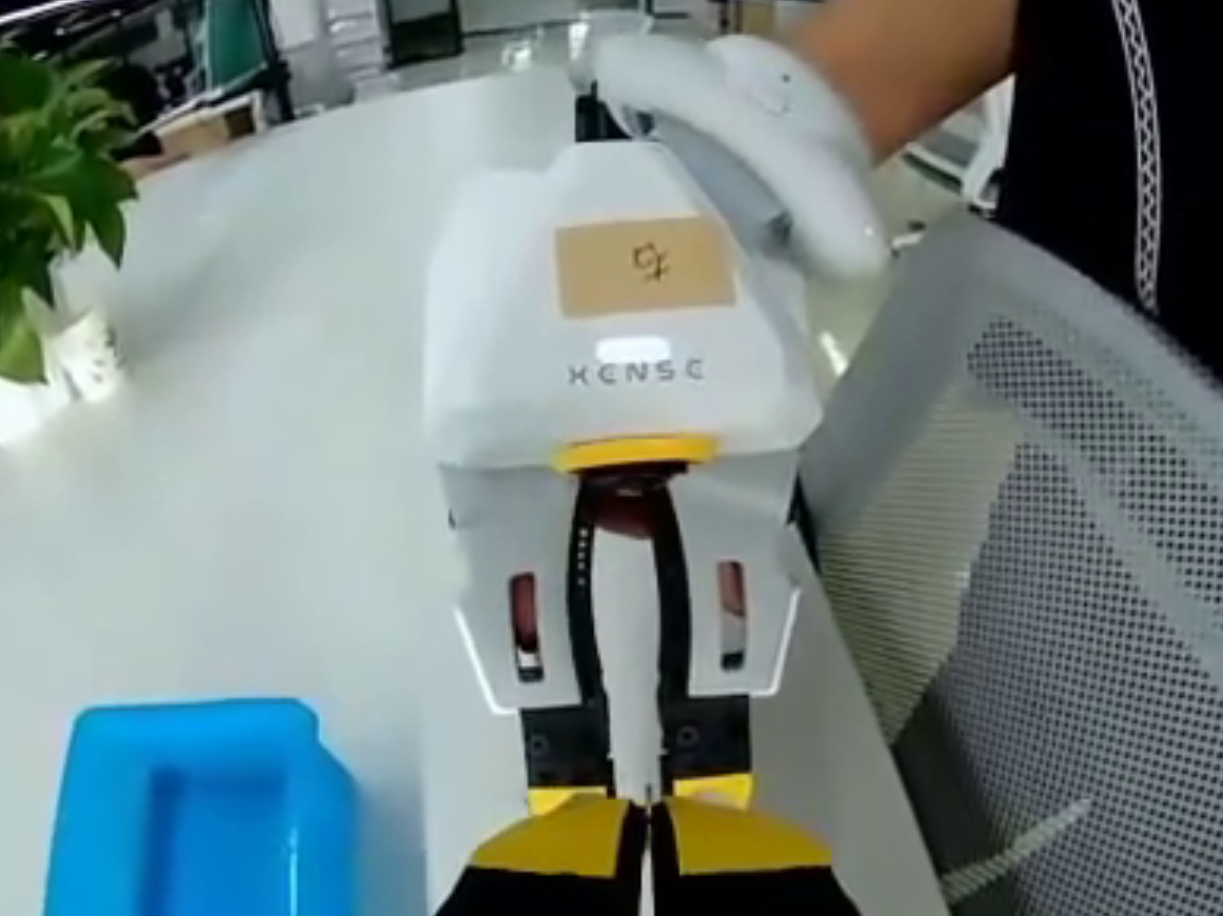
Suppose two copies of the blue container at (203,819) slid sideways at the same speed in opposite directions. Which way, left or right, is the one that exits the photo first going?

Left

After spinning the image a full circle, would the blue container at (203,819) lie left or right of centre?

Left

